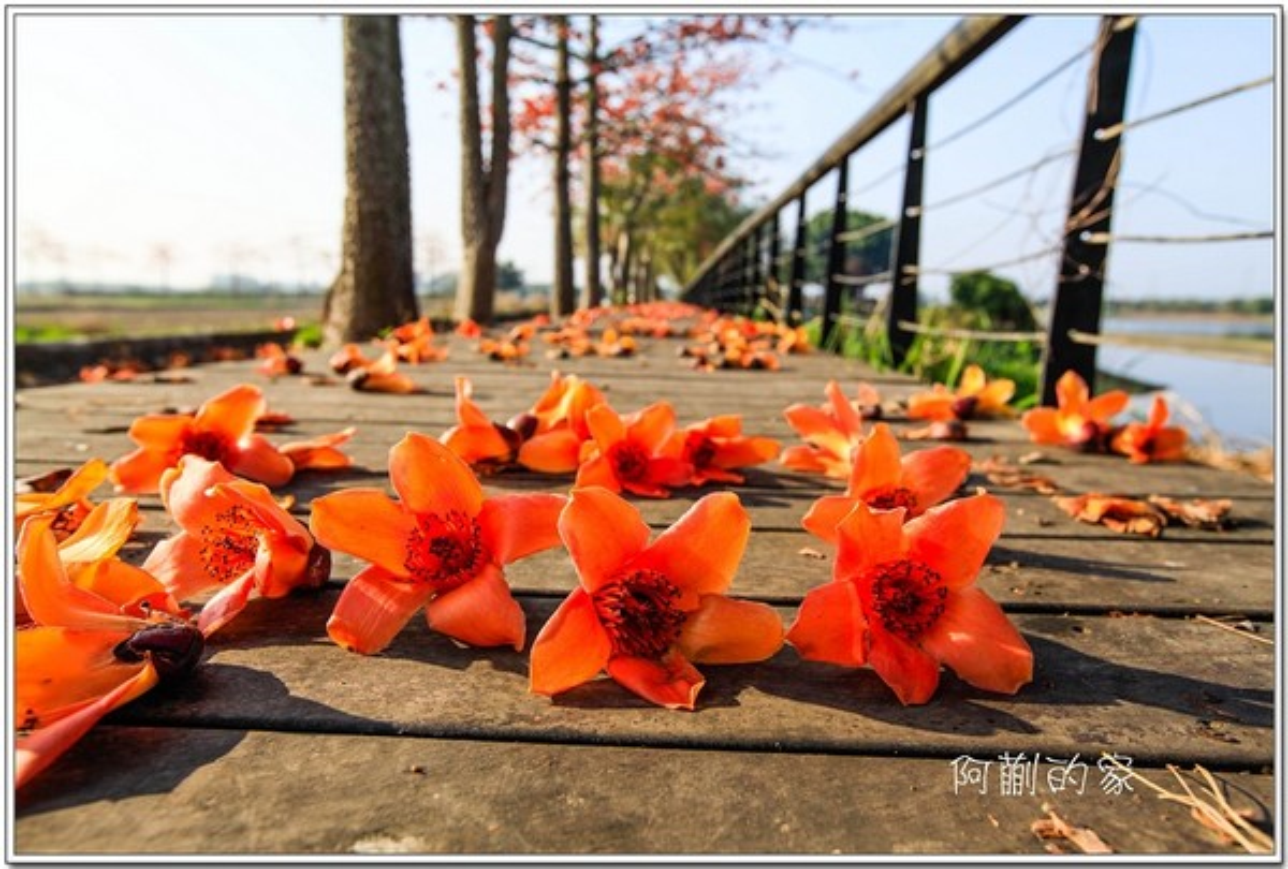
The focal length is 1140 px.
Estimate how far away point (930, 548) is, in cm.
44.1
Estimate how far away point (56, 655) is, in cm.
38.9
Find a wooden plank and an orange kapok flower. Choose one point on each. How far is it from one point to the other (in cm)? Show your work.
Wooden plank: pixel (554, 797), depth ≈ 36.2 cm
Orange kapok flower: pixel (86, 649), depth ≈ 39.7 cm
Difference in the image plane ≈ 17.0 cm
Depth difference = 39.7 − 36.2 = 3.5 cm
Straight-line distance = √(difference in the image plane² + depth difference²) = √(17.0² + 3.5²) = 17.4 cm
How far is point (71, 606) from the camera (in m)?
0.408
